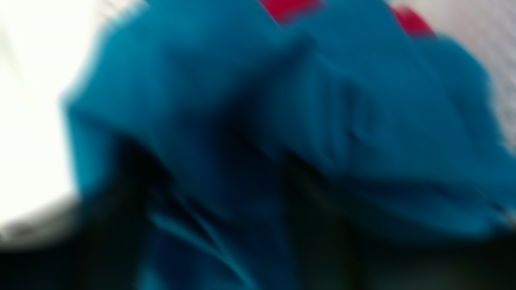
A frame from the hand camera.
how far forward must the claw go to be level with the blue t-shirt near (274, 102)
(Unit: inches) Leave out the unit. 0.2
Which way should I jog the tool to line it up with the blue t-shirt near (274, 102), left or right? right
